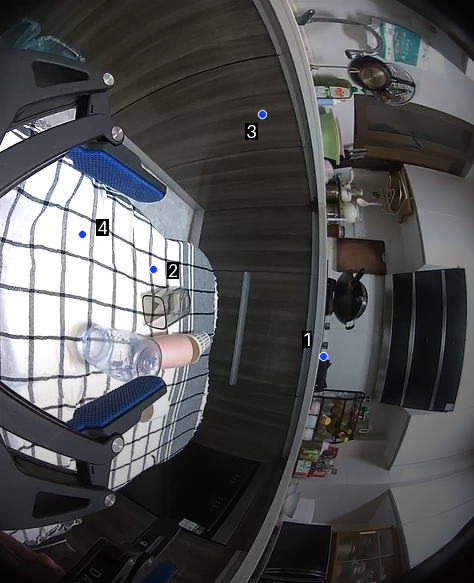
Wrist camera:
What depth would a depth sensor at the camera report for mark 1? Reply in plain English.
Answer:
I'd estimate 116.1cm.
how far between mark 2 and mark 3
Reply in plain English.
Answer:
Straight line: 60.7cm.
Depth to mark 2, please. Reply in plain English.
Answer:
Somewhere near 43.6cm.
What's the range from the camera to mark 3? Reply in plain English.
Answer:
I'd estimate 56.4cm.
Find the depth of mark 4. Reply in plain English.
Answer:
Roughly 27.7cm from the viewpoint.
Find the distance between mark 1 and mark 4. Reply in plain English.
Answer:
I get 126.5cm.
